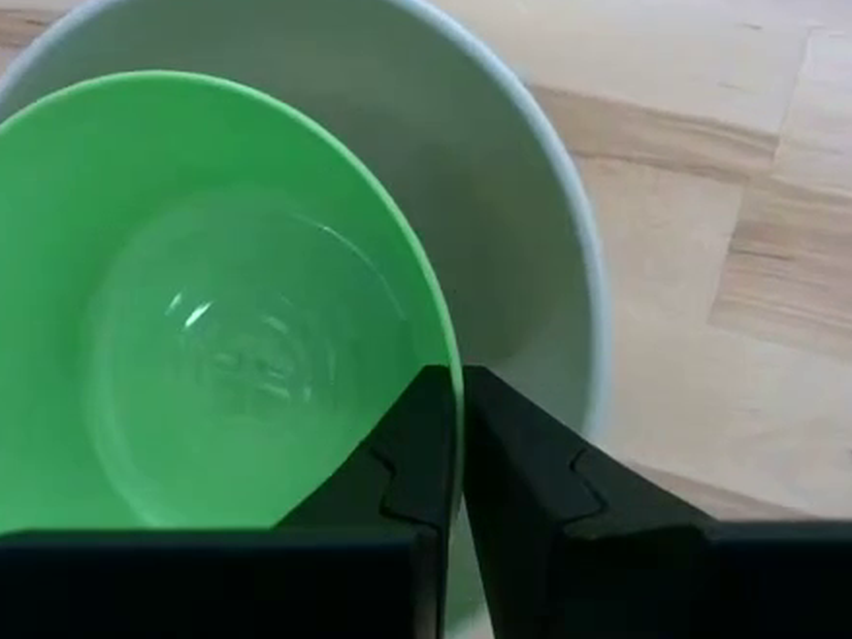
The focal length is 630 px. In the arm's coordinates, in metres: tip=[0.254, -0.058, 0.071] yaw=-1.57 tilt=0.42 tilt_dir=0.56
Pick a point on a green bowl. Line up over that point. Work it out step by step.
Green bowl: at (167, 344)
Where the gripper would land: (505, 355)
Offset right in the image ≈ -0.070 m
Offset up in the image ≈ 0.006 m
Image right, in the arm's axes = (cos(yaw), sin(yaw)) = (cos(-1.57), sin(-1.57)) = (0.001, -1.000)
Image up, in the arm's axes = (-sin(yaw), cos(yaw)) = (1.000, 0.001)
Move = offset right × image right + offset up × image up = -0.070 × (0.001, -1.000) + 0.006 × (1.000, 0.001) = (0.006, 0.070) m
Target = tip + move = (0.254, -0.058) + (0.006, 0.070) = (0.260, 0.012) m
Length of the move = √(0.006² + 0.070²) = 0.070 m
Already lined up (within 0.02 m)? 0.070 ≥ 0.02, so no
